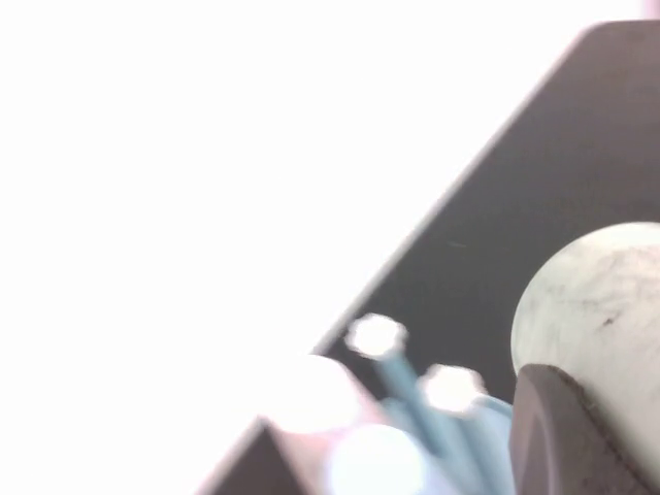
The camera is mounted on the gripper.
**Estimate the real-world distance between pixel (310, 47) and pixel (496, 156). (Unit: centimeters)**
about 32 cm

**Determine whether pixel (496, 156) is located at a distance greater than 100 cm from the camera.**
no

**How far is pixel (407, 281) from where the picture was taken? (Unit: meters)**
about 0.67 m

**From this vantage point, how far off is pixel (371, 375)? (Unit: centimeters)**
about 57 cm

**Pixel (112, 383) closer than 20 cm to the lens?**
no

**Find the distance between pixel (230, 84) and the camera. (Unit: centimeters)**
about 52 cm

